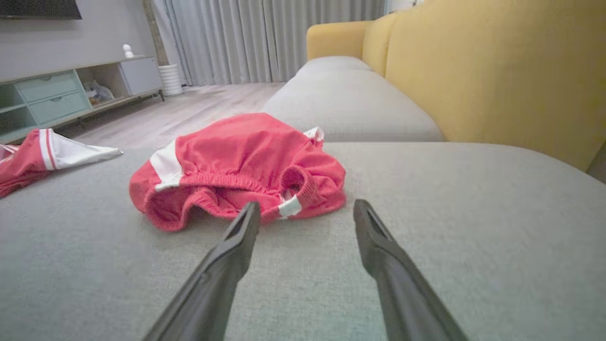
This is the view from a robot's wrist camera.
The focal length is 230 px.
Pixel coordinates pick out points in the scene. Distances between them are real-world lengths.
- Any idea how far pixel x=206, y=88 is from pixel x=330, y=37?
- 194 centimeters
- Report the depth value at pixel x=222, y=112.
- 214 centimeters
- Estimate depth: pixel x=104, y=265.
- 20 centimeters
